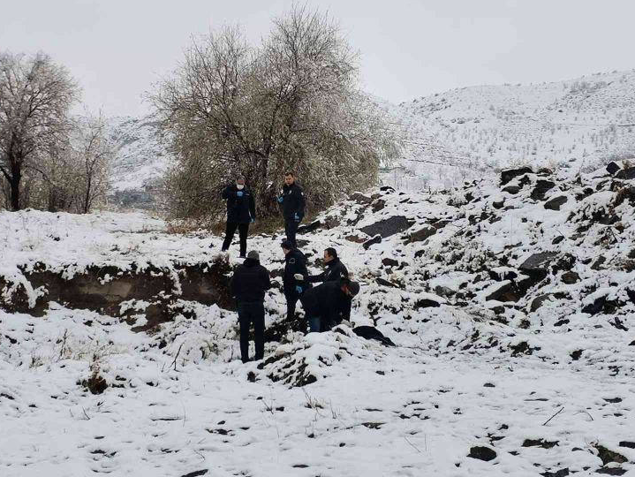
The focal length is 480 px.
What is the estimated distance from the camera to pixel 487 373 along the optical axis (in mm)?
7481

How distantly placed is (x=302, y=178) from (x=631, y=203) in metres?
11.6

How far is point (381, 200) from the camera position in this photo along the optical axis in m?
19.0

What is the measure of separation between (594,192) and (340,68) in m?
12.7

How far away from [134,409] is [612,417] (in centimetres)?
566

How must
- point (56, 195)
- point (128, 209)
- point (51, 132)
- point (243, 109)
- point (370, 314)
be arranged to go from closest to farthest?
1. point (370, 314)
2. point (243, 109)
3. point (51, 132)
4. point (56, 195)
5. point (128, 209)

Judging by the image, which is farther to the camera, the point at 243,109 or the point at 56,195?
the point at 56,195

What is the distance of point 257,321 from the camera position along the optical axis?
919 cm

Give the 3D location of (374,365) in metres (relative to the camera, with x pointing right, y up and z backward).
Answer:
(0.91, -2.05, -7.85)

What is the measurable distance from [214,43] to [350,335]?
1700cm

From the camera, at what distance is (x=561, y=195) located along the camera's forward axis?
14.5 m

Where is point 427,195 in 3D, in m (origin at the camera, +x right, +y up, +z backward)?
(4.40, 1.71, -19.33)

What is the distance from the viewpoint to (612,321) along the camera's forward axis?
29.4 ft

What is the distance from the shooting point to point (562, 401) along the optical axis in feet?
19.0

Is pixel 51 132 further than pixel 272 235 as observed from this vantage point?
Yes

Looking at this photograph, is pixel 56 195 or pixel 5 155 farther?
pixel 56 195

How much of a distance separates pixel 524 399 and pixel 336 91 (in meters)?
17.3

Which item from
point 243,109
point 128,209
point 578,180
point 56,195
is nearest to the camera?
point 578,180

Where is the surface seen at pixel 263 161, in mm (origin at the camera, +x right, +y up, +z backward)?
(-2258, 3239, -20221)

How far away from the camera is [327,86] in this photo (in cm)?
2065

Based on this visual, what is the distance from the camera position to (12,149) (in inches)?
990

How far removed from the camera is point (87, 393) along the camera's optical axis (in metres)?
6.81

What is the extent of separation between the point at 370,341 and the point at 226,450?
472cm
